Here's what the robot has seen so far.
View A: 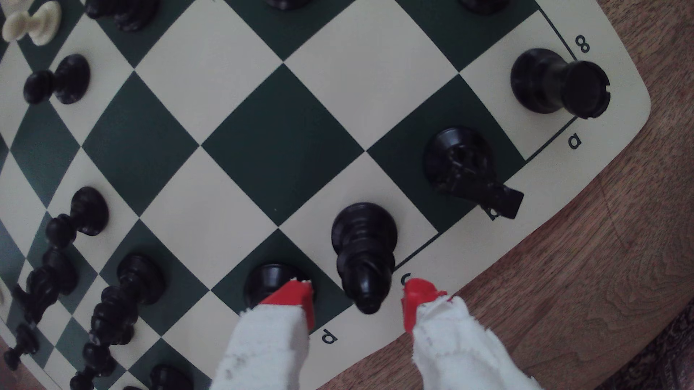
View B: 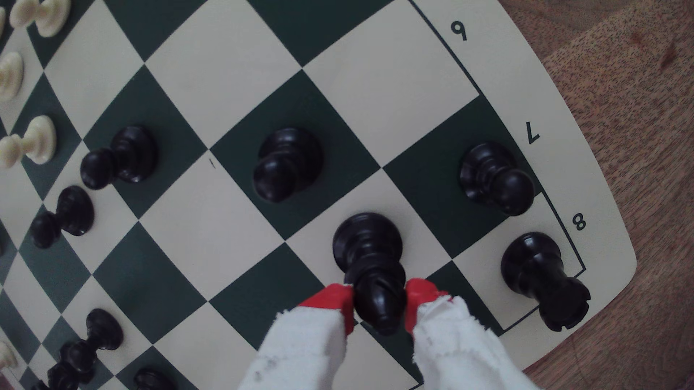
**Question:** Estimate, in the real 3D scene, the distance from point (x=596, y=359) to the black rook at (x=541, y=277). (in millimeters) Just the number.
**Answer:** 77

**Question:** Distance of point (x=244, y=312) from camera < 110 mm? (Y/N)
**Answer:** N

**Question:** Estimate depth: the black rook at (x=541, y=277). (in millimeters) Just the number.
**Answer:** 115

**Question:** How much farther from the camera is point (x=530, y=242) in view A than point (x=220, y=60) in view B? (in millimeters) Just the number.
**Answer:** 27

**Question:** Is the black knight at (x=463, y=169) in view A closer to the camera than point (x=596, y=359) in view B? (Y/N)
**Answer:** Y

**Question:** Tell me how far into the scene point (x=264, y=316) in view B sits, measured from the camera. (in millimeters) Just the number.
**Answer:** 141

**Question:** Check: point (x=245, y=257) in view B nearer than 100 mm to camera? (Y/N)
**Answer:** N

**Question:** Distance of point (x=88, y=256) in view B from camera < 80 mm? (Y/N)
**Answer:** N

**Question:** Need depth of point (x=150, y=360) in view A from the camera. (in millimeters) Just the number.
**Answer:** 159

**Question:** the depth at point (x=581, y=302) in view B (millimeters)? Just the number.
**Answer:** 104

